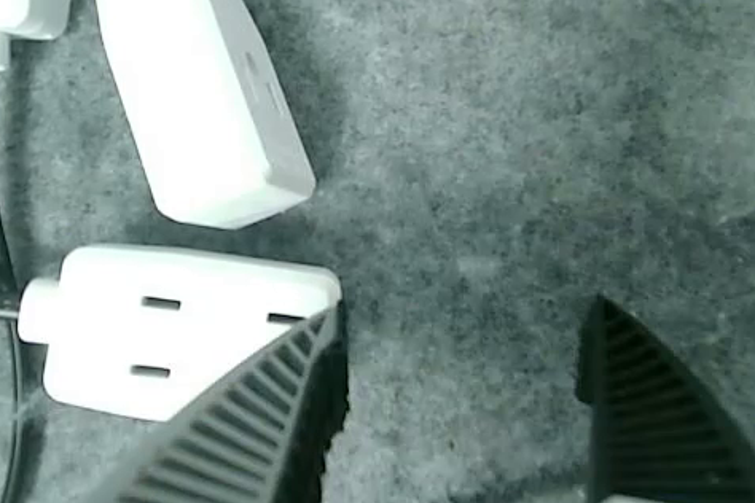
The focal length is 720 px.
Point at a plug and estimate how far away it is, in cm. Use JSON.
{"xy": [222, 153], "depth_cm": 11.9}
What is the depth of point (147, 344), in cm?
12.7
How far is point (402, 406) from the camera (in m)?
0.148
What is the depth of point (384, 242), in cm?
14.9
